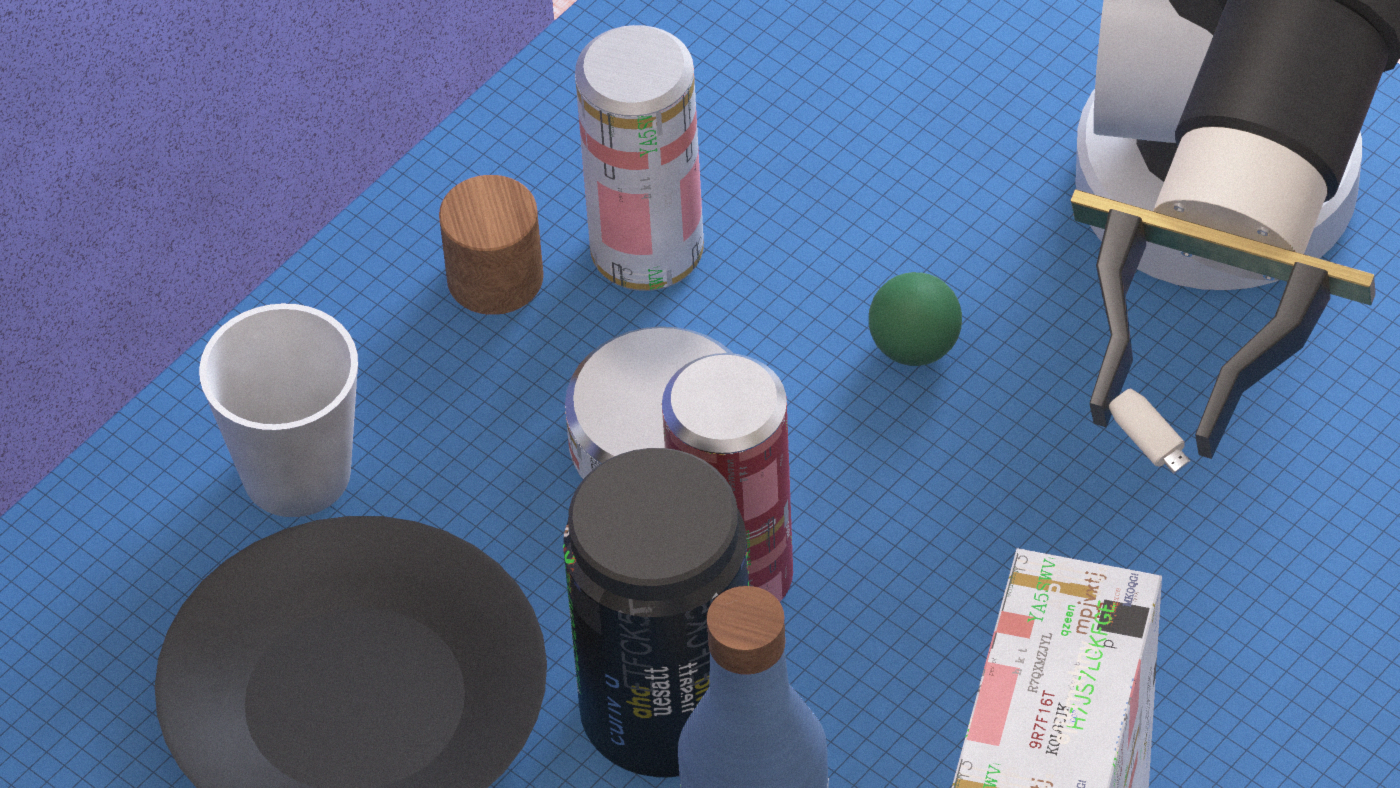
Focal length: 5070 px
The camera is separated from the cup seen at (285, 404) by 2.30 meters.
The depth of the plug seen at (1149, 430) is 1.94 meters.
Between the jar seen at (647, 597) and the spot at (361, 24), the lens is nearest to the jar seen at (647, 597).
Taking depth into account, the plug seen at (1149, 430) and the jar seen at (647, 597) are 0.25 meters apart.
The plate seen at (352, 662) lies at roughly 2.23 meters from the camera.
The spot at (410, 645) is at a depth of 2.23 meters.
The spot at (267, 575) lies at roughly 2.24 meters from the camera.
